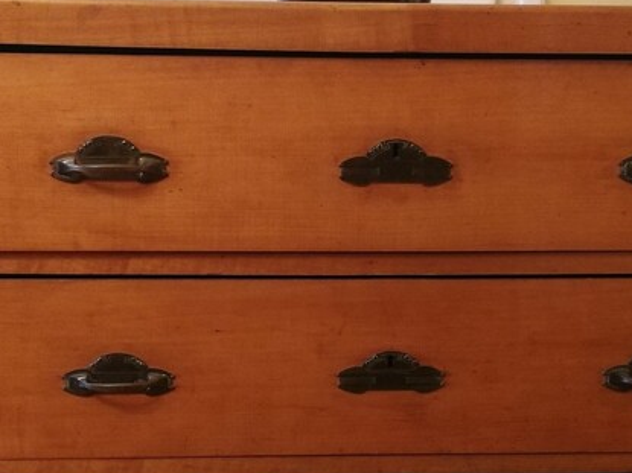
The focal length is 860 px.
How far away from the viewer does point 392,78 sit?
0.89 m

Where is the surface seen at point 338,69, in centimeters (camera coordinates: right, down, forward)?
(2, -17, 89)

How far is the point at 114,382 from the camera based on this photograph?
0.94 metres

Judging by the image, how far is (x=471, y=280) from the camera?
931mm

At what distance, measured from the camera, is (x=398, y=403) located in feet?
3.12

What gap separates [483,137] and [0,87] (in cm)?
49

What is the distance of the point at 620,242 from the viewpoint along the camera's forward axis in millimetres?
916

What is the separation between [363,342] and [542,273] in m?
0.21

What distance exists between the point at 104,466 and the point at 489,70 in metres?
0.60

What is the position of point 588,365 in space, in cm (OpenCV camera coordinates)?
(31, 15, 94)

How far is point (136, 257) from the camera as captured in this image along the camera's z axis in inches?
36.4

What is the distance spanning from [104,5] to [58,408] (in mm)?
429

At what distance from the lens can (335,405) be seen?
0.95 meters

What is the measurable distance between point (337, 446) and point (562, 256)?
13.0 inches

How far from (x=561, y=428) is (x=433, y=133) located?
367 mm

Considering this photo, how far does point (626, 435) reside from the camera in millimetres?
955

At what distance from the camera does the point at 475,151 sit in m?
0.90

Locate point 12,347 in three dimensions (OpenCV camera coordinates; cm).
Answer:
(-32, 12, 94)
